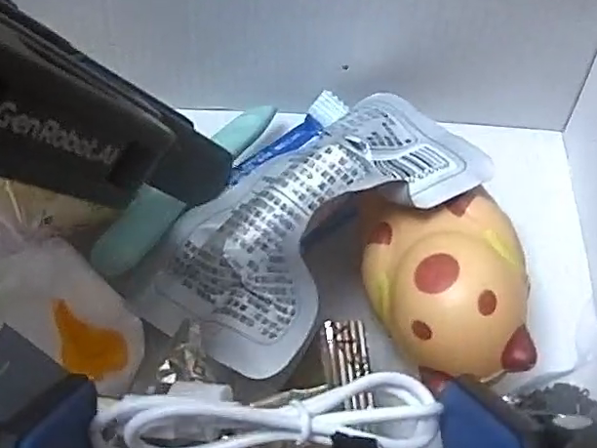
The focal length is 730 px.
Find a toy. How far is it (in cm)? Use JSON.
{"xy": [443, 275], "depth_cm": 18.3}
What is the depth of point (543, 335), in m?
0.233
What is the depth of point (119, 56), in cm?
26.7
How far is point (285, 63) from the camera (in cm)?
26.8
